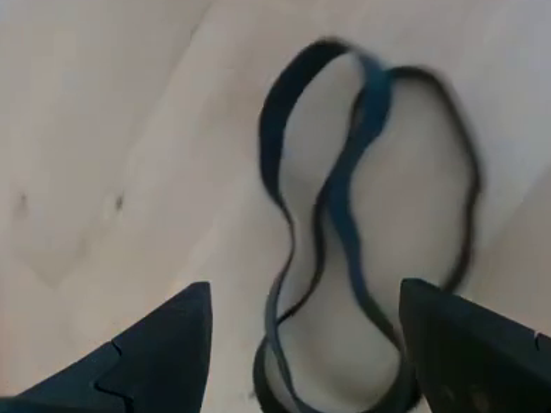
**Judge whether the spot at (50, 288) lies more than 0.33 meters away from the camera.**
nope

